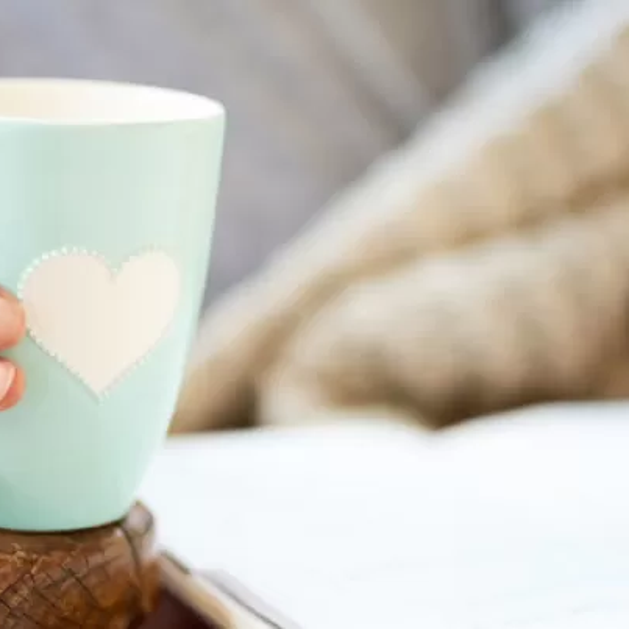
Query: camera to the point at column 180, row 220 longer than camera to the point at column 284, row 342? (Y/N)
Result: N
Query: the depth at the mug rim at pixel column 145, row 95, in metres?
Result: approx. 0.457 meters
Query: Say which is more distant from the camera: the point at column 83, row 199 or the point at column 309, row 355.
Result: the point at column 309, row 355
Query: Tell me the distance from the viewpoint to the mint green mug at pixel column 66, row 262. Report lengths in metres.
Result: approx. 0.405 meters
Query: If you stretched a string from the mug rim at pixel column 145, row 95 straight to the mint green mug at pixel column 66, row 262, how long would it be, in metres?
Result: approx. 0.072 meters
